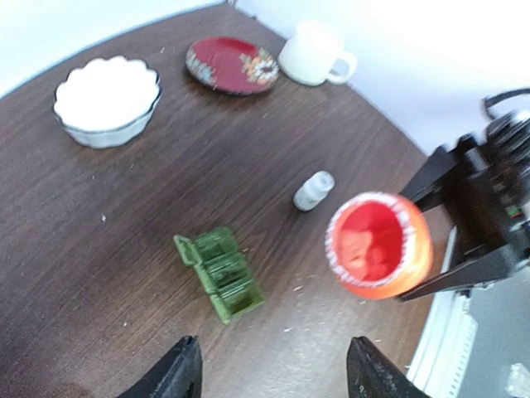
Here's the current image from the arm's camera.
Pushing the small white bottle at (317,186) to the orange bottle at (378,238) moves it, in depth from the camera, closer
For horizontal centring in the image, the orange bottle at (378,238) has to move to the left.
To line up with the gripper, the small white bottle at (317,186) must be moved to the left in this image.
